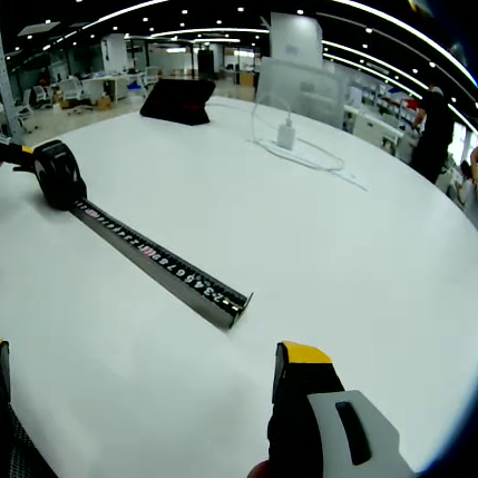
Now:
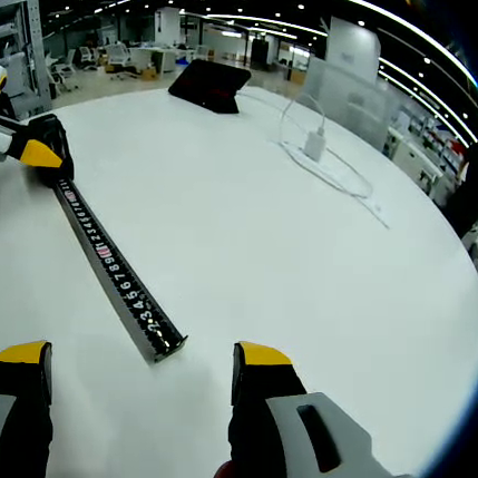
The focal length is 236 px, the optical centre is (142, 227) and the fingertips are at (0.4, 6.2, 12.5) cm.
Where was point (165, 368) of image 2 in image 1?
[238, 331]
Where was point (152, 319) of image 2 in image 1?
[214, 292]
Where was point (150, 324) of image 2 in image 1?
[215, 297]
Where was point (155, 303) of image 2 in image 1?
[213, 279]
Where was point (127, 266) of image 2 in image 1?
[175, 257]
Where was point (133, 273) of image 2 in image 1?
[182, 261]
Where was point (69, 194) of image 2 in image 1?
[90, 211]
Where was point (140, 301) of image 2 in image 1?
[199, 281]
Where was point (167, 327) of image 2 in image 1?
[231, 295]
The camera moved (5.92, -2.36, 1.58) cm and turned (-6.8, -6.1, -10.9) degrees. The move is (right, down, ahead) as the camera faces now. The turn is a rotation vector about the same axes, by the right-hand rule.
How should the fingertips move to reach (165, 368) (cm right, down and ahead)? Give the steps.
Match in image 1: (238, 331)
Lens distortion: too large to triangulate
Depth by eye ≈ 14.4 cm
Right of the camera ≈ 1.6 cm
Down from the camera ≈ 9.8 cm
Offset = (right, down, depth) − fingertips = (1.6, 9.8, 14.4) − (0.4, 6.2, 12.5) = (1.2, 3.6, 1.9) cm
Is that point where the fingertips would close? no
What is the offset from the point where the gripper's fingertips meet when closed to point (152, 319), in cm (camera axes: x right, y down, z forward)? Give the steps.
Match in image 1: (214, 292)
Lens distortion: small
Without the rotation = (214, 292) rotated by (6.8, 6.1, 10.9) degrees = (229, 279)
Parallax in x = 229 − 152 = 77 px
Pixels from centre = 229 − 142 = 87 px
Depth = (focal length × move right − pixels from centre × move ahead) / parallax = (236 × 5.92 − 87 × 1.58) / 77 = (1397.12 − 137.46) / 77 = 1259.66 / 77 = 16.4 cm
Right of the camera ≈ 0.7 cm
Down from the camera ≈ 6.7 cm
Offset = (right, down, depth) − fingertips = (0.7, 6.7, 16.4) − (0.4, 6.2, 12.5) = (0.3, 0.5, 3.9) cm
Is that point where the fingertips would close? no
